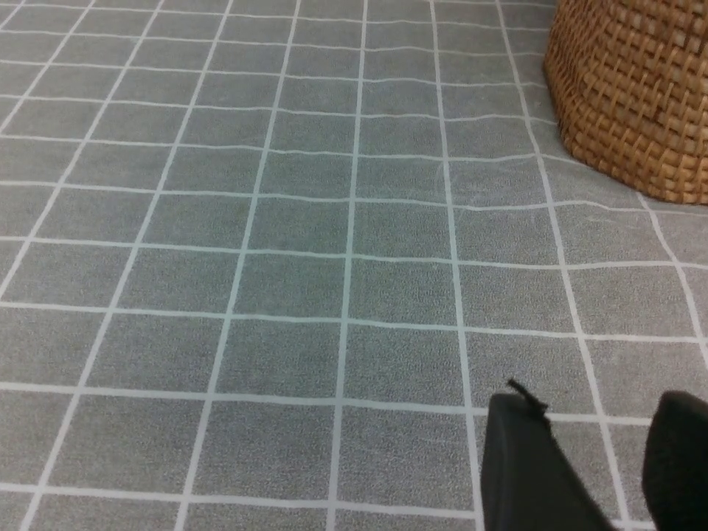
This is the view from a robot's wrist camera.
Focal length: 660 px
<question>Could you estimate how far the point at 703,354 is from the camera?</question>
<answer>About 26.9 cm from the camera.</answer>
<question>what is distance of the point at 414,177 to the camera</question>
<answer>Around 34.4 cm.</answer>
<question>The point at 688,138 or the point at 574,409: which one is farther away from the camera?</question>
<answer>The point at 688,138 is deeper.</answer>
<question>Find which of the point at 361,436 and the point at 92,106 lies farther from the camera.</question>
<answer>The point at 92,106, by depth.</answer>
<question>Distance of the point at 116,366 from the lens?</question>
<answer>It's 25.3 cm away.</answer>
<question>What's the spatial distance between the point at 116,366 and the point at 574,409?</question>
<answer>It comes to 17.3 cm.</answer>
